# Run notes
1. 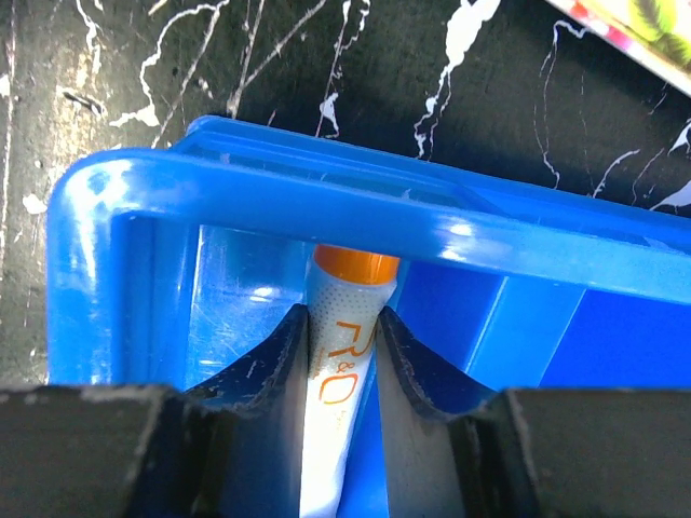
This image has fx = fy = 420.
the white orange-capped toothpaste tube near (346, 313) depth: 129 millimetres
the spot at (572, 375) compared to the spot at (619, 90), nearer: the spot at (619, 90)
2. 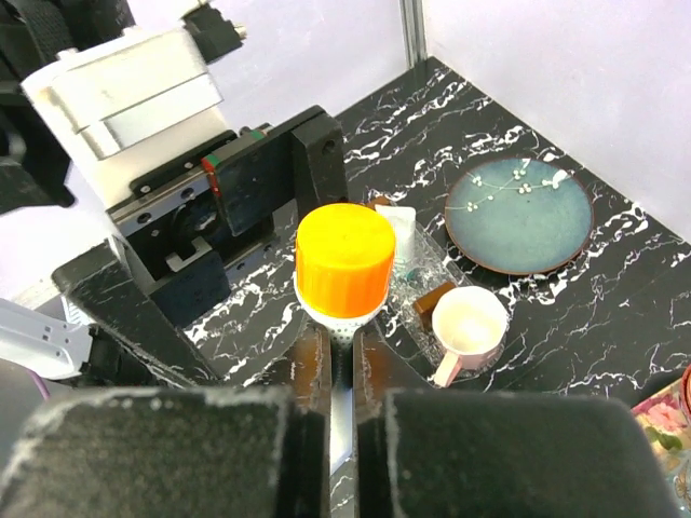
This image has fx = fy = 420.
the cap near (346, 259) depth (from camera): 106 millimetres
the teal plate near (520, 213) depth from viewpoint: 654 millimetres
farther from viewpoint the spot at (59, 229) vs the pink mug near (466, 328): the spot at (59, 229)
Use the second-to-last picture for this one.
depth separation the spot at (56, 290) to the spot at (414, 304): 97 millimetres
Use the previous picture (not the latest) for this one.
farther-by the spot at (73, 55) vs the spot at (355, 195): 54 millimetres
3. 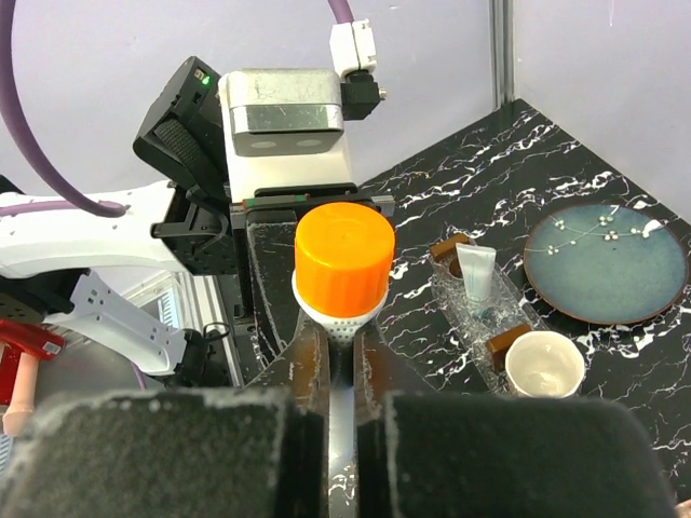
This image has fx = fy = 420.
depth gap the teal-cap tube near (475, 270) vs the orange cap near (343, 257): 439 millimetres
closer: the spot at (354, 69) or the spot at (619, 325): the spot at (354, 69)
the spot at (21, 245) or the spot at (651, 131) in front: the spot at (21, 245)
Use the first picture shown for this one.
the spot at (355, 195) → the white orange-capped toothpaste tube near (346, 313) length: 65 millimetres
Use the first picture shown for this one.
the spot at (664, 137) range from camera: 165 millimetres
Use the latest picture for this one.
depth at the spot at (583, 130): 751 millimetres
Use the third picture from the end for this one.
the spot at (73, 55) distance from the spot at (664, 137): 210 millimetres
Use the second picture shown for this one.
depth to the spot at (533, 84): 666 millimetres
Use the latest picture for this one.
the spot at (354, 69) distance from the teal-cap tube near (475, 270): 422 millimetres
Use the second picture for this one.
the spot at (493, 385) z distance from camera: 556 millimetres
